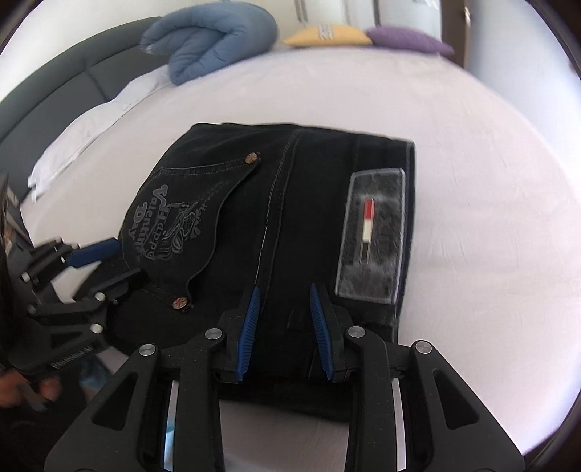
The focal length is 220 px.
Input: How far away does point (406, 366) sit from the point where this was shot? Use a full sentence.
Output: The image puts point (406, 366) at a depth of 66 mm.
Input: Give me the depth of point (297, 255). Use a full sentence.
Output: Seen from the camera, point (297, 255) lies at a depth of 142 mm.
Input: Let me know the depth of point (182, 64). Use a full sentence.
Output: The z-distance from the camera to point (182, 64) is 878 mm.
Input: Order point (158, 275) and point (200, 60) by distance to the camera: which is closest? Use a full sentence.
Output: In this photo, of point (158, 275) and point (200, 60), the one closer to the camera is point (158, 275).
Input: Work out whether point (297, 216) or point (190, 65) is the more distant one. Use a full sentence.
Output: Of point (297, 216) and point (190, 65), the one with the larger depth is point (190, 65).
